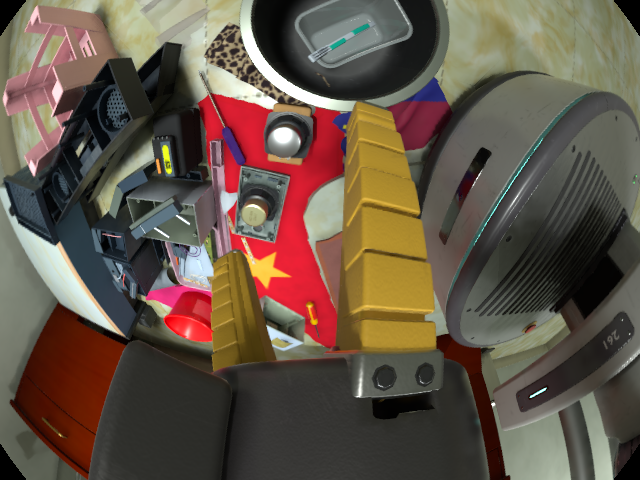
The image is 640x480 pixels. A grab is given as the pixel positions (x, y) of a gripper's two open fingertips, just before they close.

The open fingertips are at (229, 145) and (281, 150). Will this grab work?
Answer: No

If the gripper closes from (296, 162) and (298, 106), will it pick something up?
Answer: No

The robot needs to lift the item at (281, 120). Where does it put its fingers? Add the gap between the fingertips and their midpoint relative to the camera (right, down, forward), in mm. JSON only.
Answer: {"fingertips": [[259, 137], [315, 141]], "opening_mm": 86, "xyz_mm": [-50, -153, 320]}

